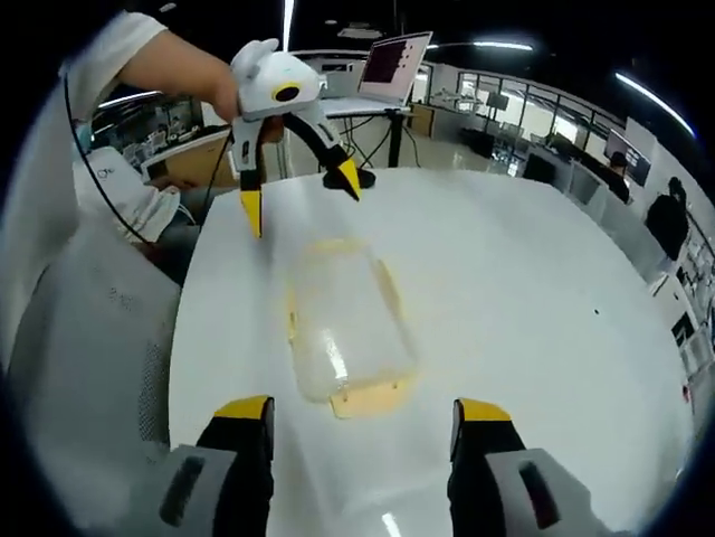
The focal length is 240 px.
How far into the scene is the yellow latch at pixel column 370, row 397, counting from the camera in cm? 17.6
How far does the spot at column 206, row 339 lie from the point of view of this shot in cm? 20.1
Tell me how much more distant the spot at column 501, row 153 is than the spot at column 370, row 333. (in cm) 361.4
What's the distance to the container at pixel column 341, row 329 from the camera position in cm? 22.0
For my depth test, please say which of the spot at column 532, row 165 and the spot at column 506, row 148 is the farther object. spot at column 506, row 148
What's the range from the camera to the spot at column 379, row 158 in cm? 256.1
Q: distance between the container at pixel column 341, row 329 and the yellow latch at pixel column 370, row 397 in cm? 7.1
